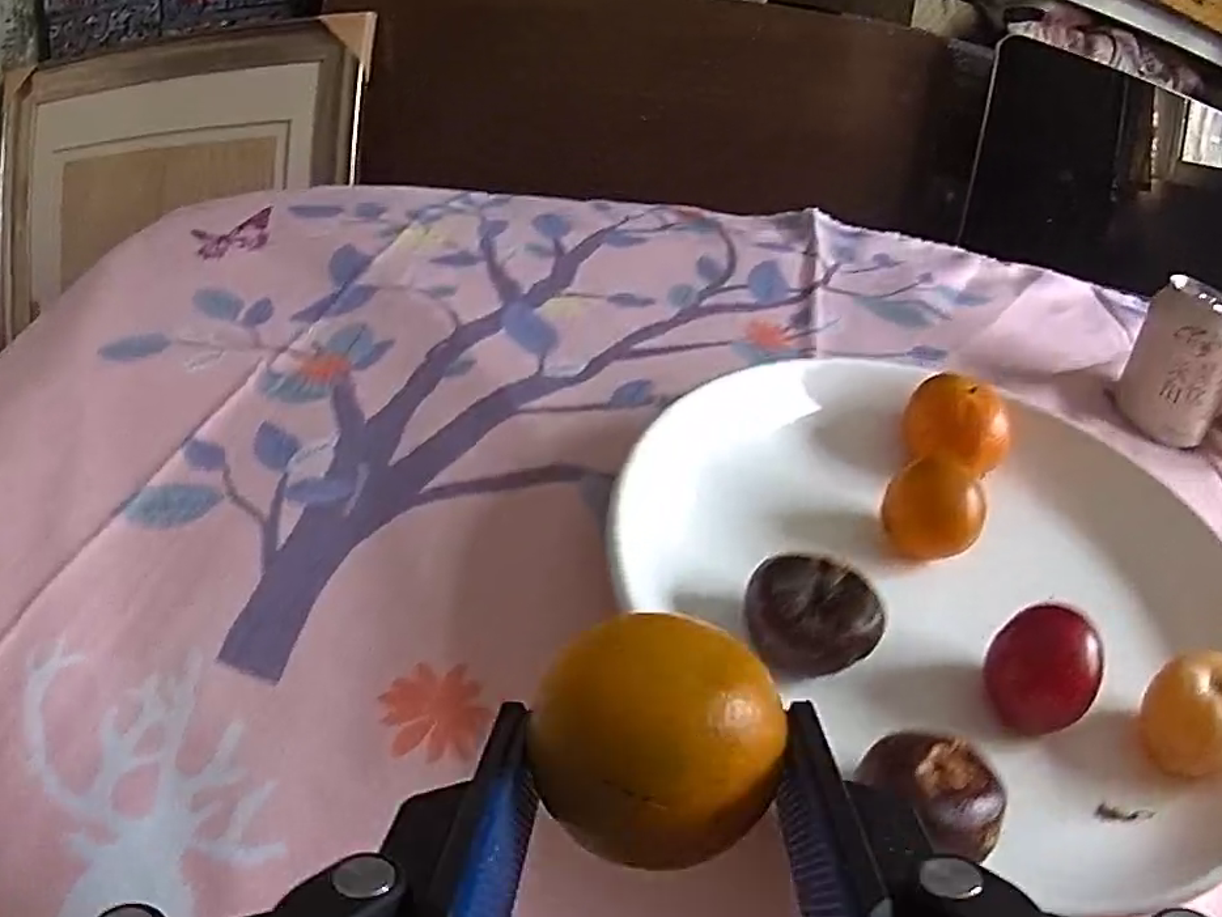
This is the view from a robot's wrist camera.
1. Say the red fruit at pixel x=1046, y=657 is blown leftward. Does it drift toward the edge or the middle of the image?
[a] the edge [b] the middle
b
2. If a sheet were pulled sideways across the picture so it covered the orange at pixel x=653, y=727 before the red fruit at pixel x=1046, y=657, which side would it come from, left or right?
[a] left [b] right
a
